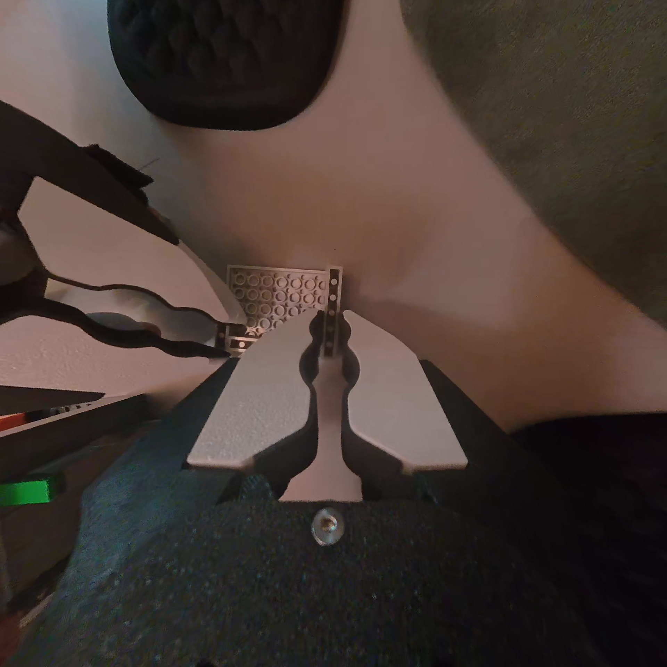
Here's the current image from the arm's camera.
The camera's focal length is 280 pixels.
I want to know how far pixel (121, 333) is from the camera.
approximately 11.8 cm
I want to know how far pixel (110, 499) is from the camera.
approximately 5.6 cm
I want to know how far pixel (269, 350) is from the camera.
approximately 9.8 cm
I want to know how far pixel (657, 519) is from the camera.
approximately 12.4 cm
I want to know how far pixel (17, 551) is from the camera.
approximately 11.2 cm
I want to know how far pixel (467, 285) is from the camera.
approximately 15.1 cm
